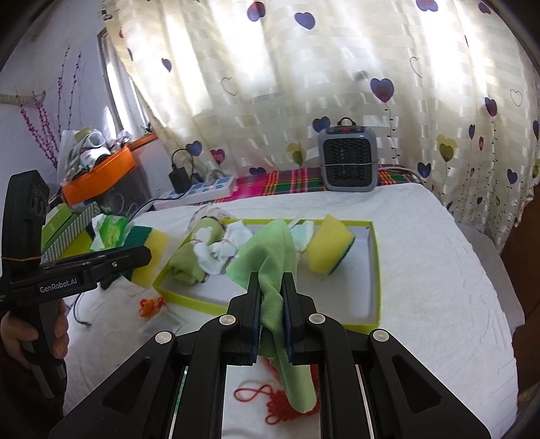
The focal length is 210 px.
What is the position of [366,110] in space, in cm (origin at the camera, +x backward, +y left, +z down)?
(-41.0, -24.0, -28.2)

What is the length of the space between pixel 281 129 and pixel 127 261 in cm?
46.1

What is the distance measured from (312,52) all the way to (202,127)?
0.351 m

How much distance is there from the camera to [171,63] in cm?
38.2

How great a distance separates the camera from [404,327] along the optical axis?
0.536 ft

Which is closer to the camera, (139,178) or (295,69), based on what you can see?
(295,69)

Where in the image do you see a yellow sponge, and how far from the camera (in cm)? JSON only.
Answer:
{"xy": [329, 244], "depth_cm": 22.6}

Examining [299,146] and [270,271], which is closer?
[270,271]

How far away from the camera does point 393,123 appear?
0.408 meters

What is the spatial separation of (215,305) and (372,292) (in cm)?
17.3

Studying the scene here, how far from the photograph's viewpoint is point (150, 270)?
0.547 ft

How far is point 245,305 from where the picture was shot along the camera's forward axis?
87mm

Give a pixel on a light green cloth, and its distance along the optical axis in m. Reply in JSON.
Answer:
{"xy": [270, 263], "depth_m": 0.103}

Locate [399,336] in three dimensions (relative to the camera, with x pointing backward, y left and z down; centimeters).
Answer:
(-15.8, -13.3, 11.2)

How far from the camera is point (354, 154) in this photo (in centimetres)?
35.0

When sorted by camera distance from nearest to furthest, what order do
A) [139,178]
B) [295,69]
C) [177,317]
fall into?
[177,317]
[295,69]
[139,178]

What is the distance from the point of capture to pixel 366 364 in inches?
2.31

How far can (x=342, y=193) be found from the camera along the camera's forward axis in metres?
0.399

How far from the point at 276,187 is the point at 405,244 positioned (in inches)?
12.63
